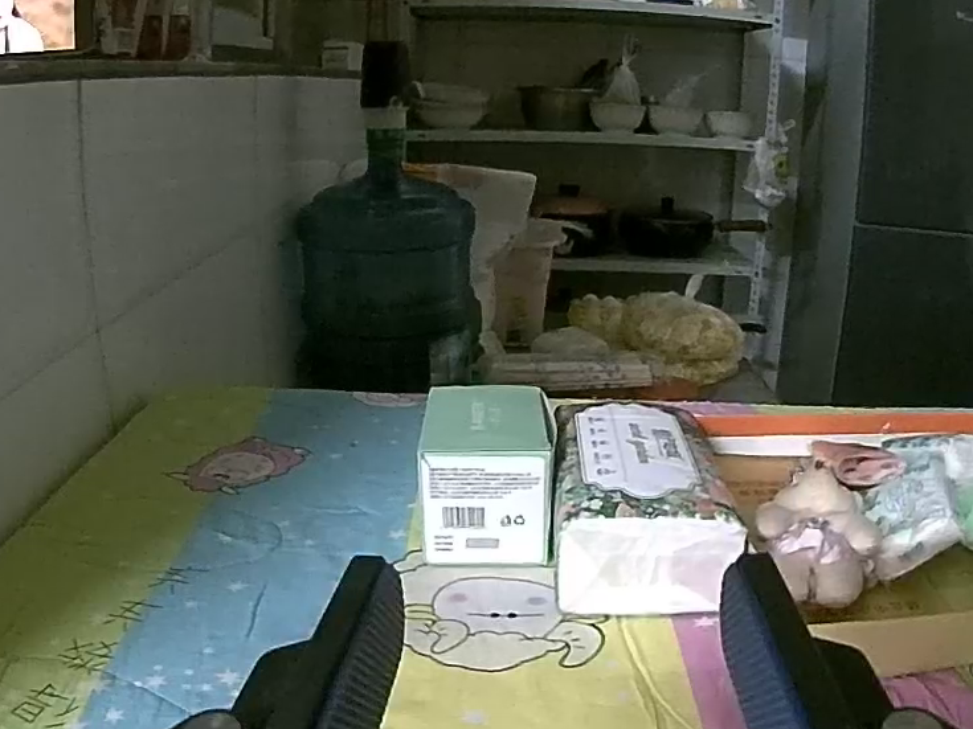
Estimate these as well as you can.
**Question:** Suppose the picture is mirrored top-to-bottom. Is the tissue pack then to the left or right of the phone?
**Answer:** right

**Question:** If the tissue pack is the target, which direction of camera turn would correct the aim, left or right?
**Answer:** right

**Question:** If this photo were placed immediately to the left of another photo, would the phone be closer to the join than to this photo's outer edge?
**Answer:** no

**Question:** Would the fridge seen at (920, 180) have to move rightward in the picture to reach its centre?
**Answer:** no

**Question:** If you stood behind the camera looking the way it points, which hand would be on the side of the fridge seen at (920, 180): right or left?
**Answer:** right

